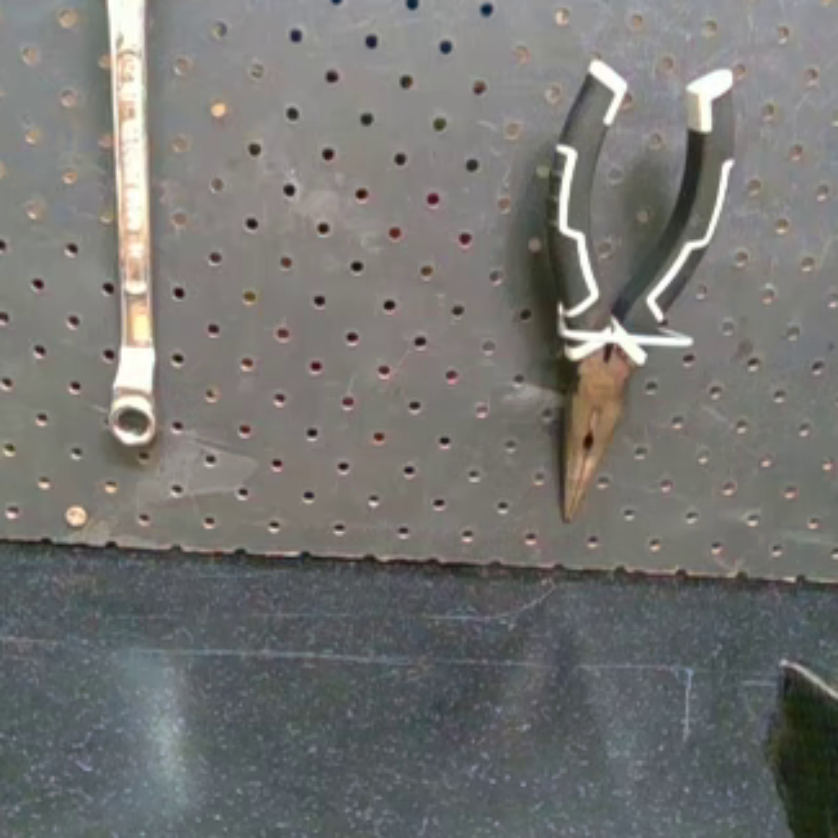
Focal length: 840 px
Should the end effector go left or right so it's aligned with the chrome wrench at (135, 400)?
Left.
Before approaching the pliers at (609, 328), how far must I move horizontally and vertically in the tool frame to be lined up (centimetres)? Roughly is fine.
Right 8 centimeters, then down 3 centimeters.
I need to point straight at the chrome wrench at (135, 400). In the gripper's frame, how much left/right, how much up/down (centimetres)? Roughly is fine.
Left 9 centimeters, then down 6 centimeters.
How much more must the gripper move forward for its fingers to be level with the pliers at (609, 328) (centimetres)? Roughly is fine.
Around 21 centimeters.
